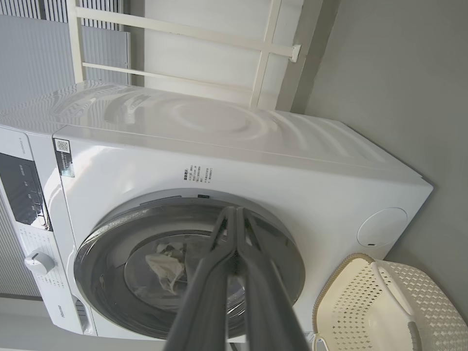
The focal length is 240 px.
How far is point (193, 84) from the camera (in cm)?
109.3
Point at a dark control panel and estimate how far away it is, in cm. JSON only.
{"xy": [22, 189], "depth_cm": 38.3}
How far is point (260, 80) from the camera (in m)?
1.088
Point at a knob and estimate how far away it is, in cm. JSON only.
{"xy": [39, 263], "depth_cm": 45.6}
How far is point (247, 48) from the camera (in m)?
1.036
